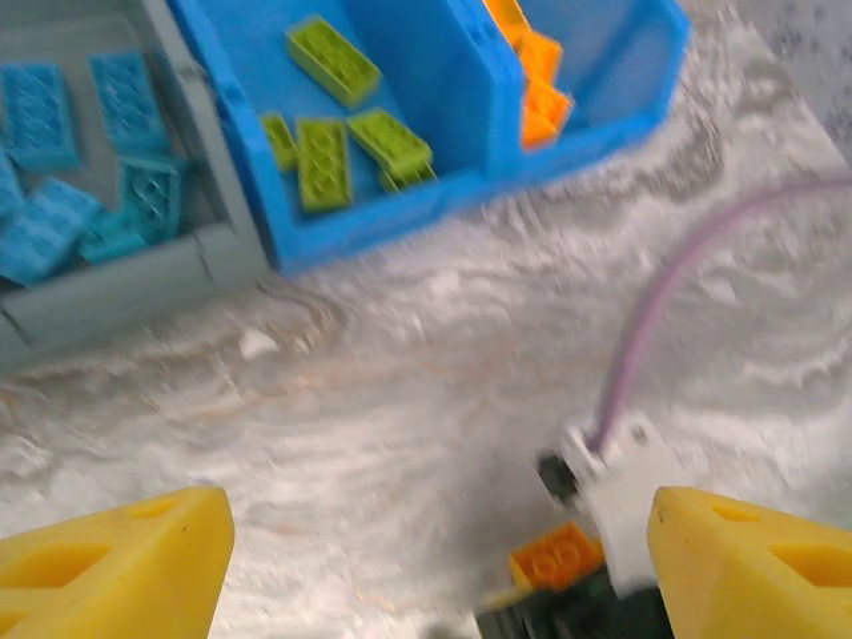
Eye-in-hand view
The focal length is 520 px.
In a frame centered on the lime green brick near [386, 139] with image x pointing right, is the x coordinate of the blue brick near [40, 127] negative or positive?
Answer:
negative
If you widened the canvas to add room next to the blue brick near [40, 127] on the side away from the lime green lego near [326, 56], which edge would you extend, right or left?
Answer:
left
